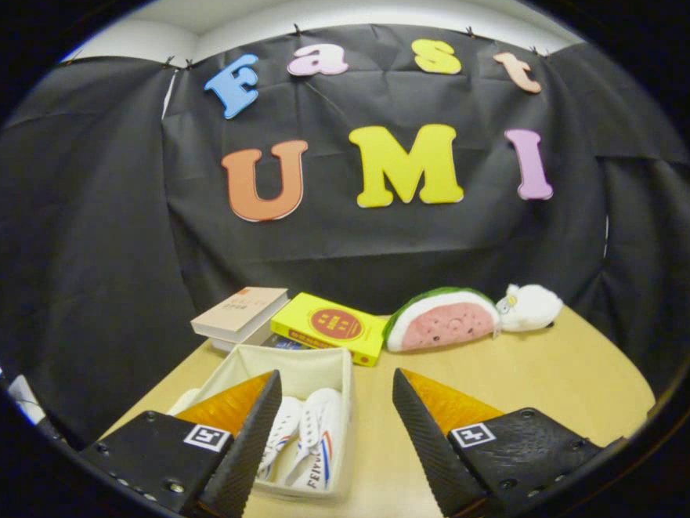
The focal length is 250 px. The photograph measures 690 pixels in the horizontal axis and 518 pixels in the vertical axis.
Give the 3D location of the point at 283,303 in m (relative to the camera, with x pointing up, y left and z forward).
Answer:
(-0.143, 0.172, 0.686)

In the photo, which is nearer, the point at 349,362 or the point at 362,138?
the point at 349,362

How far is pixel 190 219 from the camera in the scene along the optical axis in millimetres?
832

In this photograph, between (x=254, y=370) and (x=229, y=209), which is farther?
(x=229, y=209)

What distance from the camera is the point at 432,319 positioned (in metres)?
0.521

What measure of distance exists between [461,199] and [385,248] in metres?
0.324

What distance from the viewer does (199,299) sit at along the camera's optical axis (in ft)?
3.017

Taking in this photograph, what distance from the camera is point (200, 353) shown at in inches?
21.65

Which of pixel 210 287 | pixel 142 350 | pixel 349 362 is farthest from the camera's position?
pixel 210 287

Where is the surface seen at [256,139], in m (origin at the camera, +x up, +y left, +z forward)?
(0.510, 0.324, 0.790)

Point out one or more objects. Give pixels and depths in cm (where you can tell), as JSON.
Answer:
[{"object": "yellow flat box", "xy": [330, 326], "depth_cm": 55.6}, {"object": "open cream fabric storage box", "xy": [345, 385]}]

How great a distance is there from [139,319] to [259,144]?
0.865 meters

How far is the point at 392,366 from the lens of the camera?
0.490 meters

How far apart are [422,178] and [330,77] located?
57.2 centimetres

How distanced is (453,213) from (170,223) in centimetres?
107.5

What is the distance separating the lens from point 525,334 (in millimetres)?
494

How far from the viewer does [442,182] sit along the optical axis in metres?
0.755

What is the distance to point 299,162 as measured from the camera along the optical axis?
2.611 feet
